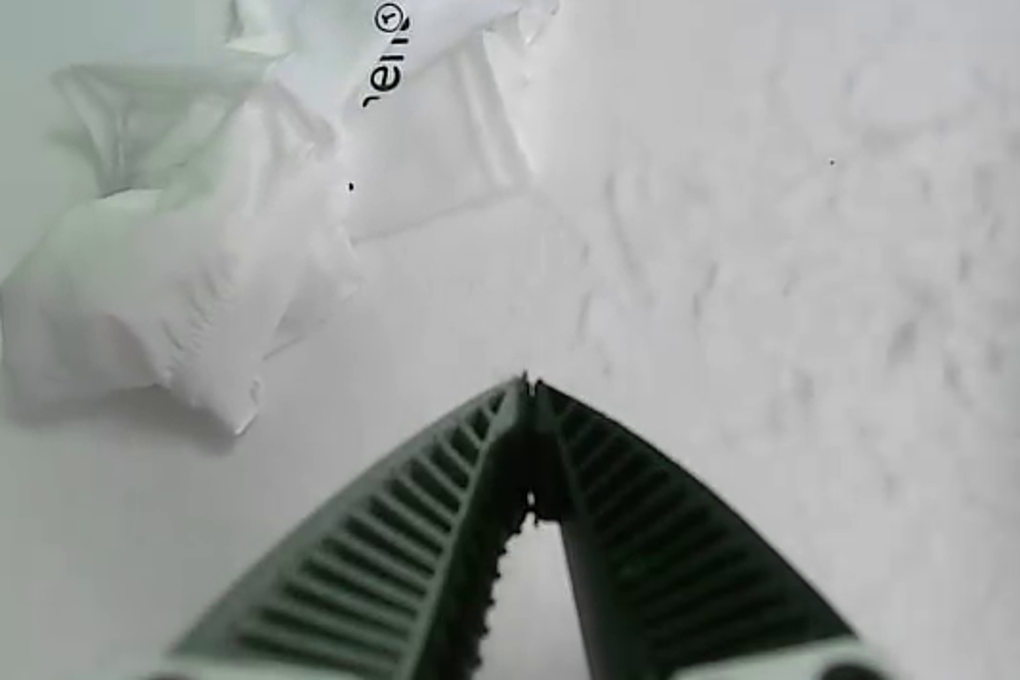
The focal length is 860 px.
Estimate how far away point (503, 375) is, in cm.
31.2
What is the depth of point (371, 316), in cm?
32.7
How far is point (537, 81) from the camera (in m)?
0.34
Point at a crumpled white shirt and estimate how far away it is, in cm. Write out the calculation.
Position in the image: (295, 186)
Endpoints: (2, 336), (549, 27)
Apparent span = √((549 - 2)² + (336 - 27)²) = 628 px
True span ≈ 22.8 cm
Depth = focal length × true span / apparent span = 860 × 22.8 / 628 = 31.2 cm
